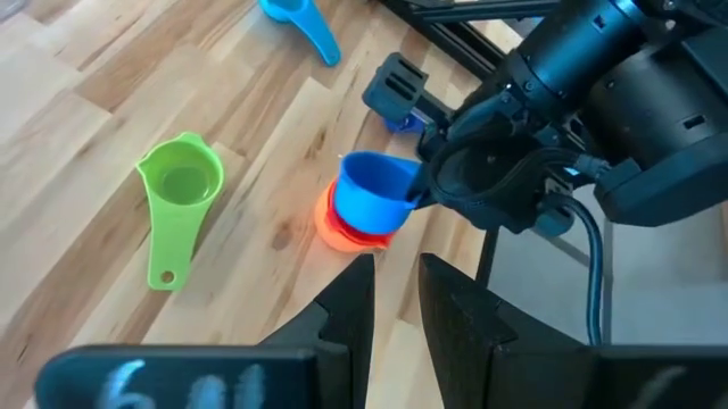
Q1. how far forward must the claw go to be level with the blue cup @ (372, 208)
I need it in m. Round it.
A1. Approximately 0.19 m.

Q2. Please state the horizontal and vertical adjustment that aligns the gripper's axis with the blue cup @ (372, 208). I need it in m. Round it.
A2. 0.01 m left and 0.05 m down.

